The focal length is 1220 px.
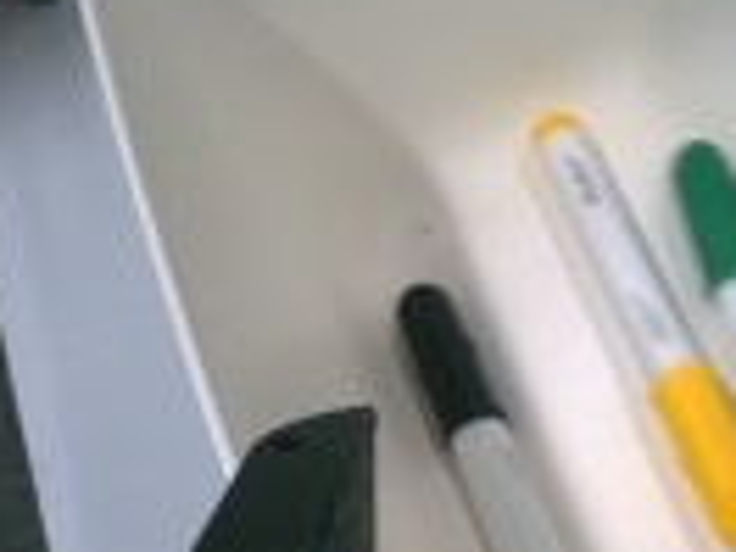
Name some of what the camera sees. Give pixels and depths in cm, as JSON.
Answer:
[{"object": "black marker", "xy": [510, 521], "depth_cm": 28.0}]

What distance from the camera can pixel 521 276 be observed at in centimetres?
33.1

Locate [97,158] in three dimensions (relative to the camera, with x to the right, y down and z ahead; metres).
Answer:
(-0.086, -0.036, 0.407)

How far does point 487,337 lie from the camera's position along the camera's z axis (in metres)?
0.324

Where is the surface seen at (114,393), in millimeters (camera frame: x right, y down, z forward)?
(-73, 35, 361)

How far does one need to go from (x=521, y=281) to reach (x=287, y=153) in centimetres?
7.3

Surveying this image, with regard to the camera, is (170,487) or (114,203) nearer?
(170,487)

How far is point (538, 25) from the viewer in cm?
32.9

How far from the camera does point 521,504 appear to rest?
282mm

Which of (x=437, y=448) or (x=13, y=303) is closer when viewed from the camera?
(x=437, y=448)

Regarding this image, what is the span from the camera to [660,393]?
0.953 feet

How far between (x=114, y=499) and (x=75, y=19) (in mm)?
181

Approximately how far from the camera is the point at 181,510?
33.5 centimetres

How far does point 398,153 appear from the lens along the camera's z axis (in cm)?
34.4

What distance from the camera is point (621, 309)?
30.7 centimetres

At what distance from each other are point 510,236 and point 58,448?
0.144m

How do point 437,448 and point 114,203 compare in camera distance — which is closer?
point 437,448

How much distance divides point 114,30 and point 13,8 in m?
0.249
